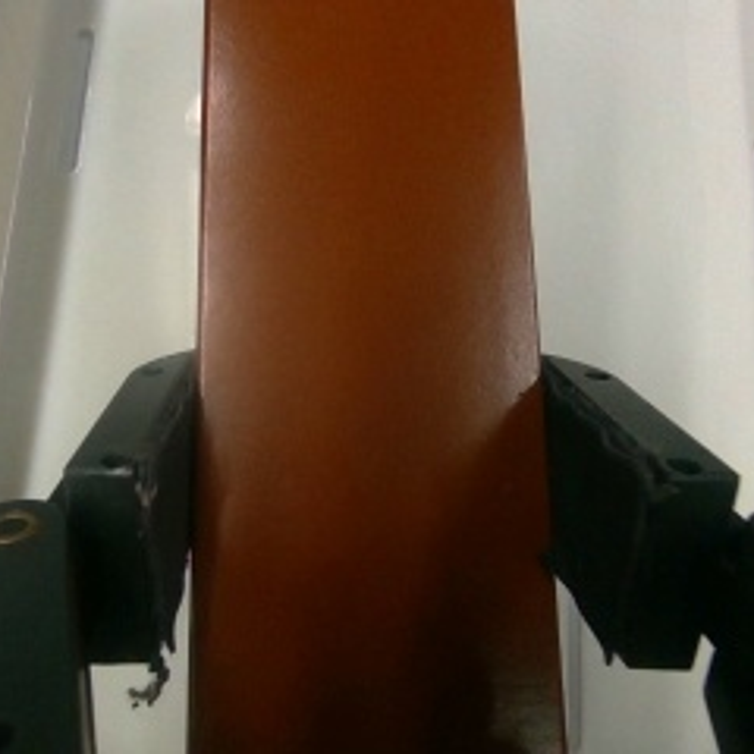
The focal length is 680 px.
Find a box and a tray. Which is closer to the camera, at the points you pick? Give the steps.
Box: at (366, 378), depth ~ 8.4 cm
Tray: at (655, 237), depth ~ 17.0 cm
Depths: 8.4 < 17.0
Closer to the camera: box
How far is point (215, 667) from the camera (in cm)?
8.0
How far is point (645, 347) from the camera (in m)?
0.165
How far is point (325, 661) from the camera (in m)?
0.078
